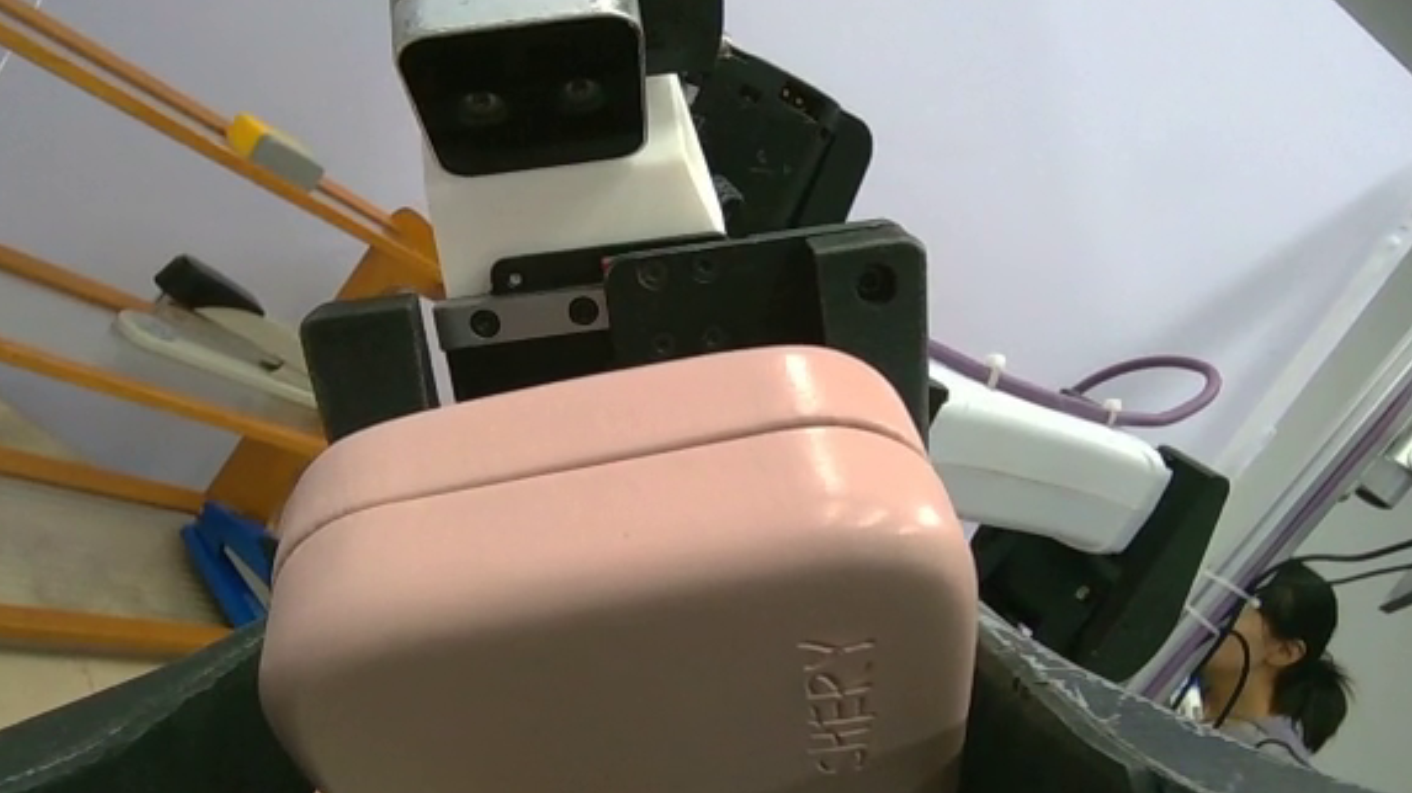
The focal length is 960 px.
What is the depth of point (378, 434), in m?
0.096
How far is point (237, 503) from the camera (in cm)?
73.0
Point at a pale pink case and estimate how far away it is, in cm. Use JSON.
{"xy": [622, 651], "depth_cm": 8.7}
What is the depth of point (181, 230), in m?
0.751
